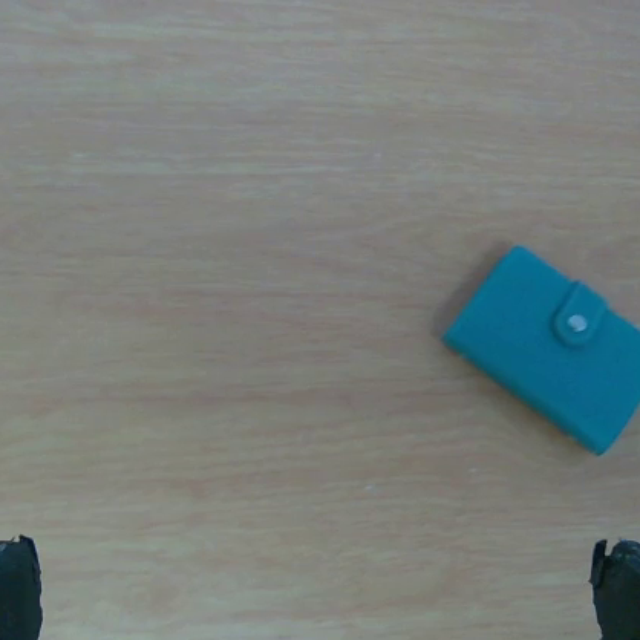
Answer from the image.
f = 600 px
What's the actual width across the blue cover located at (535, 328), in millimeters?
Close to 103 millimeters.

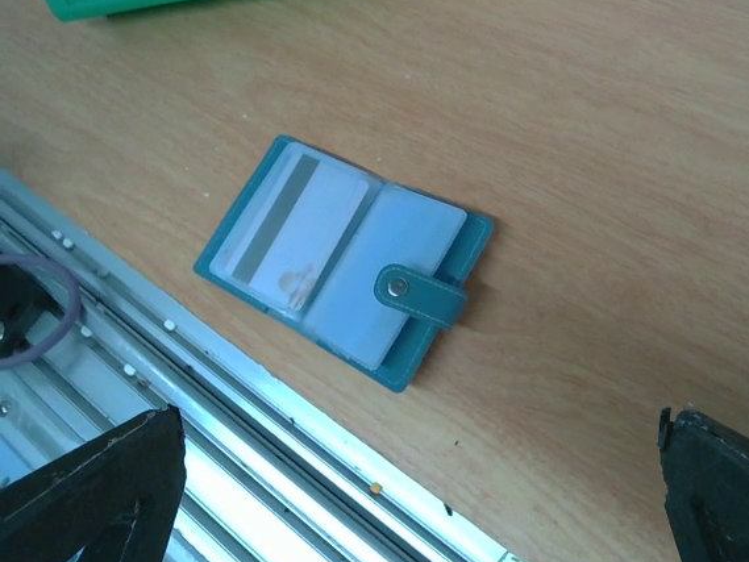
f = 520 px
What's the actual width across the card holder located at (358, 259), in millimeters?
Close to 99 millimeters.

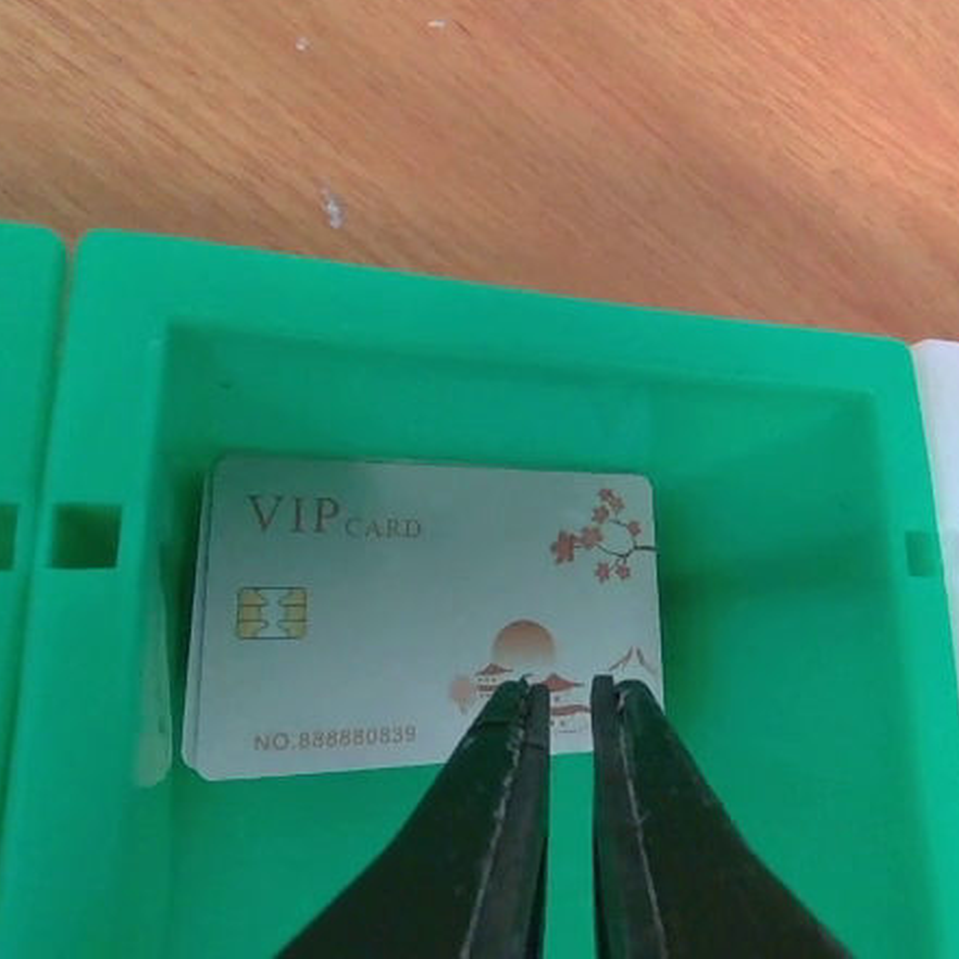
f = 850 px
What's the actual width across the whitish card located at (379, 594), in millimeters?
Close to 53 millimeters.

